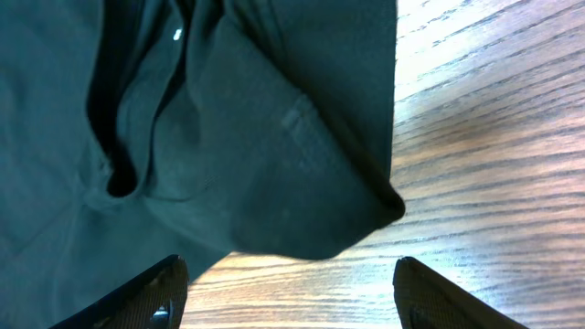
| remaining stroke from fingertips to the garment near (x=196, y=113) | 0.058 m. |
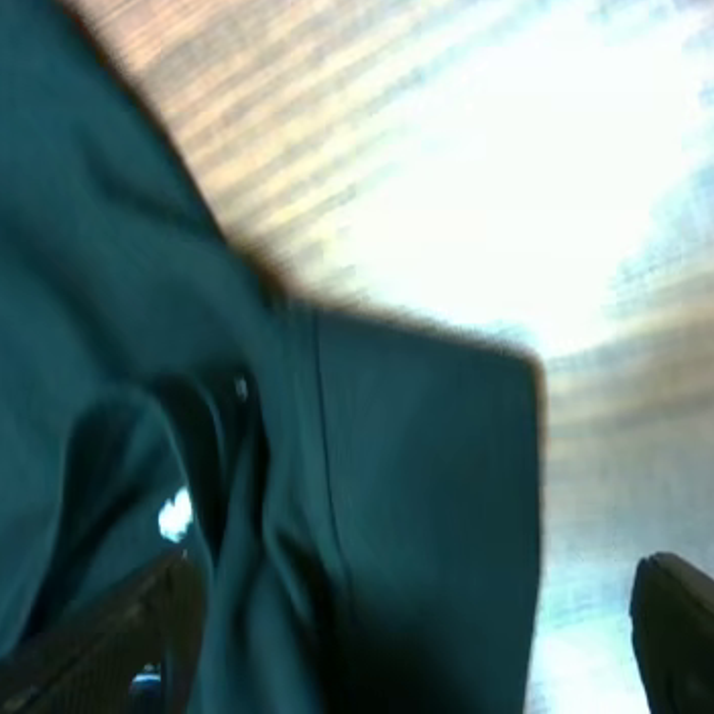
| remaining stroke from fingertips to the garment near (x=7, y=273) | 0.139 m. |
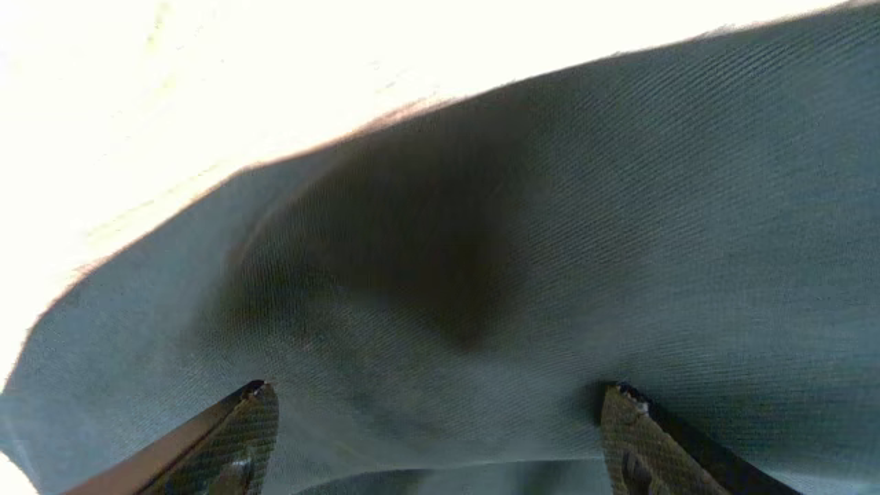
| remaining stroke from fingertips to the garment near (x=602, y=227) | 0.013 m. |
